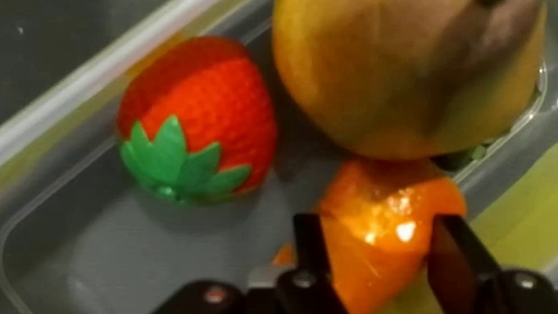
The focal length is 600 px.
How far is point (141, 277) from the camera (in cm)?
19.6
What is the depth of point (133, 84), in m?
0.156
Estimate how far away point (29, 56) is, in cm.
18.3
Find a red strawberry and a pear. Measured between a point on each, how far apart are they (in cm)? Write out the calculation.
Red strawberry: pixel (206, 111), depth ≈ 15.1 cm
Pear: pixel (396, 46), depth ≈ 13.1 cm
Difference in the image plane ≈ 4.5 cm
Depth difference = 15.1 - 13.1 = 2.0 cm
Straight-line distance = √(difference in the image plane² + depth difference²) = √(4.5² + 2.0²) = 4.9 cm
